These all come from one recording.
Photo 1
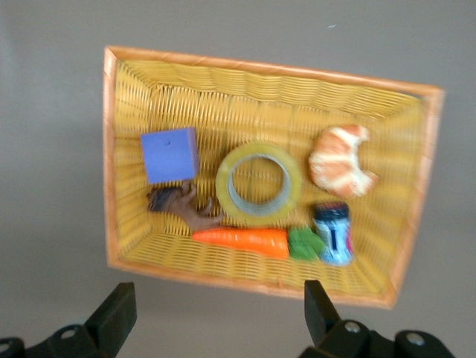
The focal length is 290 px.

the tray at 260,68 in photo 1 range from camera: 32.3 cm
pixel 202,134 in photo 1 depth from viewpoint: 40.7 cm
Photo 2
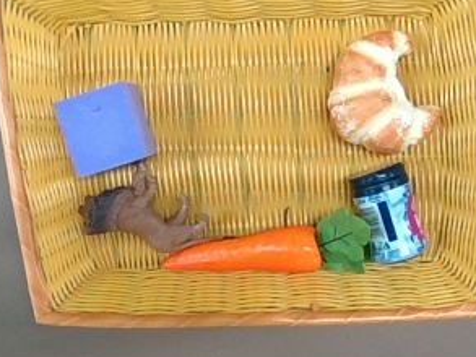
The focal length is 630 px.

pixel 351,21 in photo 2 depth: 53.5 cm
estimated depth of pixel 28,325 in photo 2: 58.8 cm
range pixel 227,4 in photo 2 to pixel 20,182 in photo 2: 21.8 cm
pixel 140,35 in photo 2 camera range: 55.5 cm
